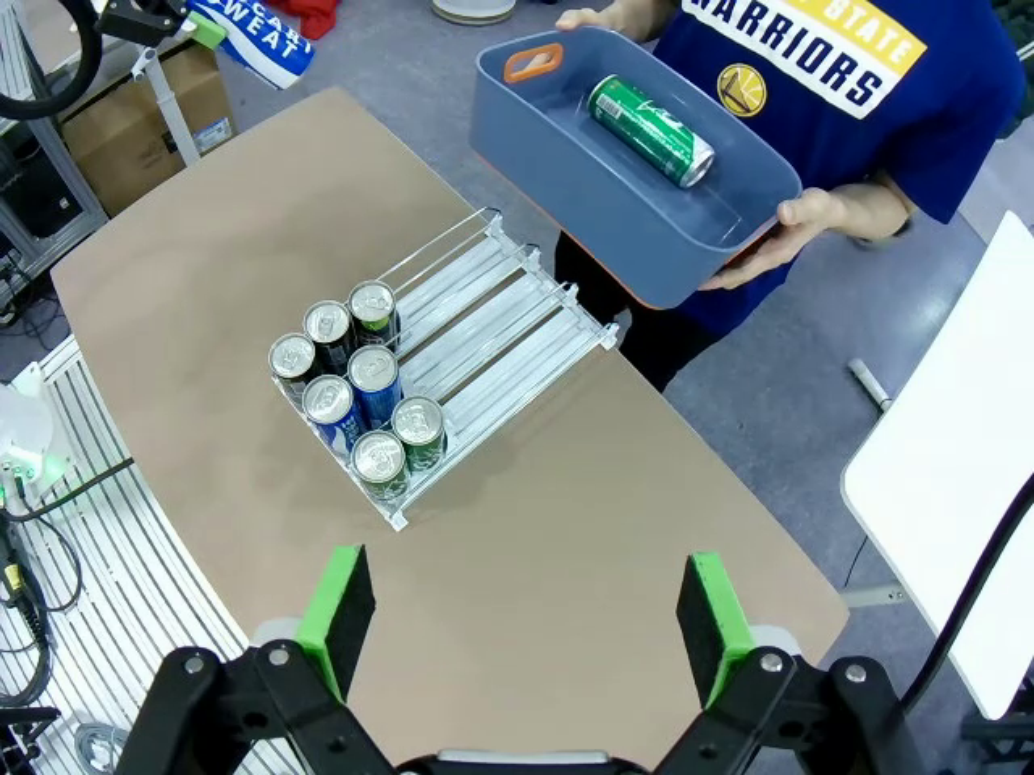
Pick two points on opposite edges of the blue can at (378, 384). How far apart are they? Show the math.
True size ≈ 4.4 cm
Endpoints: (356, 393), (397, 378)
Size in pixels = √((397 - 356)² + (393 - 378)²) = 44 px
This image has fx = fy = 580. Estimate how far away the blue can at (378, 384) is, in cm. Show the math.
Depth = focal length × true size / size in pixels = 580 × 4.4 / 44 = 58.0 cm
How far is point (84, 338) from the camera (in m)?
0.69
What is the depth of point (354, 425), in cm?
58.9
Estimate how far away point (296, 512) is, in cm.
65.0
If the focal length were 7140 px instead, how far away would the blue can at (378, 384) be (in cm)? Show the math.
Depth = focal length × true size / size in pixels = 7140 × 4.4 / 44 = 714.0 cm
